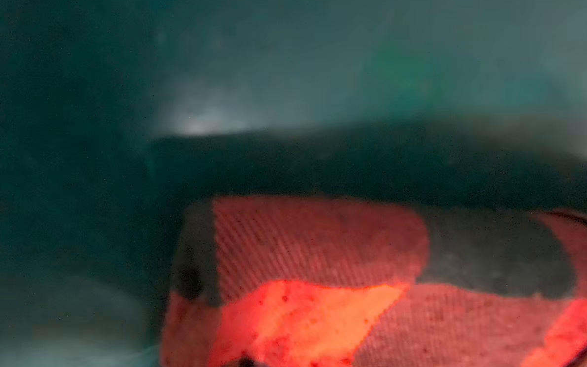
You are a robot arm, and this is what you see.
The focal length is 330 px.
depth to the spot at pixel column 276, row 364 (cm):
8.8
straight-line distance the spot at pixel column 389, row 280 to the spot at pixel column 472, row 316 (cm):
3.4
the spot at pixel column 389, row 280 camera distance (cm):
9.1
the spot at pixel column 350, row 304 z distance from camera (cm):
8.9
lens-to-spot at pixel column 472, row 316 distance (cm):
10.7
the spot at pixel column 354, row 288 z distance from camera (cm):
8.6
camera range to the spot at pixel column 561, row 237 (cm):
11.1
